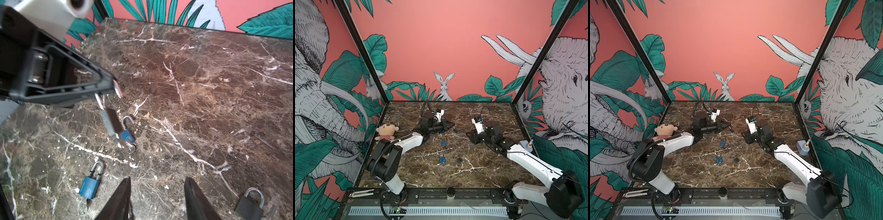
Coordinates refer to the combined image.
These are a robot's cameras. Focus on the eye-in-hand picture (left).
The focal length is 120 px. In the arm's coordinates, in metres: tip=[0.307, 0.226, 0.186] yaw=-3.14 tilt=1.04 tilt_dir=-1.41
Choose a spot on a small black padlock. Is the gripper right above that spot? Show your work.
Small black padlock: pixel (112, 121)
Where the gripper would land: (178, 190)
Offset right in the image ≈ -0.043 m
Offset up in the image ≈ 0.052 m
Image right, in the arm's axes = (cos(yaw), sin(yaw)) = (cos(-3.14), sin(-3.14)) = (-1.000, -0.002)
Image up, in the arm's axes = (-sin(yaw), cos(yaw)) = (0.002, -1.000)
Move = offset right × image right + offset up × image up = -0.043 × (-1.000, -0.002) + 0.052 × (0.002, -1.000) = (0.043, -0.052) m
Goal = tip + move = (0.307, 0.226) + (0.043, -0.052) = (0.350, 0.174) m
Distance to move = √(0.043² + (-0.052)²) = 0.067 m
Lined up (within 0.02 m)? 0.067 ≥ 0.02, so no
